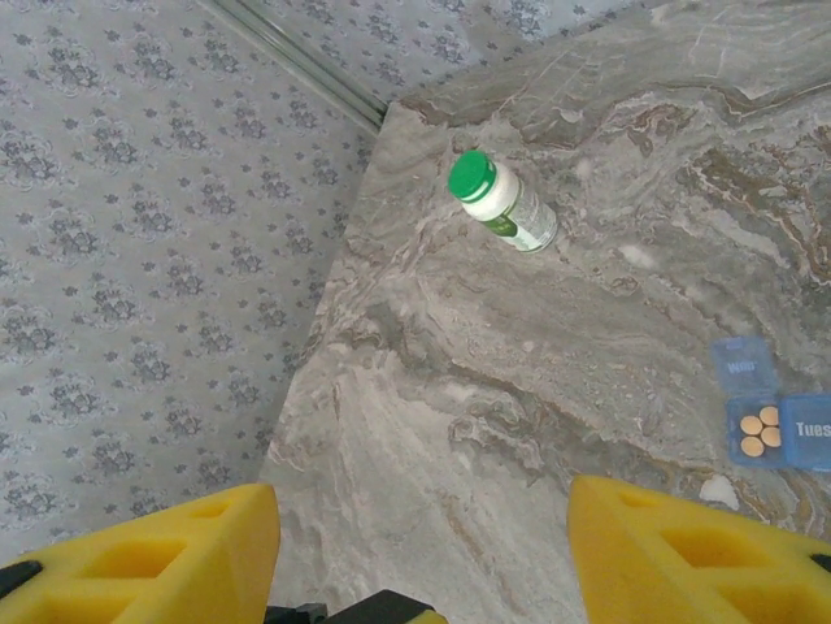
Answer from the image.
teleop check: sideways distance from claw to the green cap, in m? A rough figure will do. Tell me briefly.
0.04m to the right.
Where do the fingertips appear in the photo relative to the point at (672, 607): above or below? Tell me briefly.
In the photo, the fingertips are above the point at (672, 607).
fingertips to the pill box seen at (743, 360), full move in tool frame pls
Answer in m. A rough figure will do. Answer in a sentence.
The hand-frame displacement from the fingertips to the pill box seen at (743, 360) is 0.21m to the right, 0.09m down and 0.21m forward.
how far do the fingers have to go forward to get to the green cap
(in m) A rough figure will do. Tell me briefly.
0.34m forward.
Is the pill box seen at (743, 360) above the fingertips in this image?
Yes.
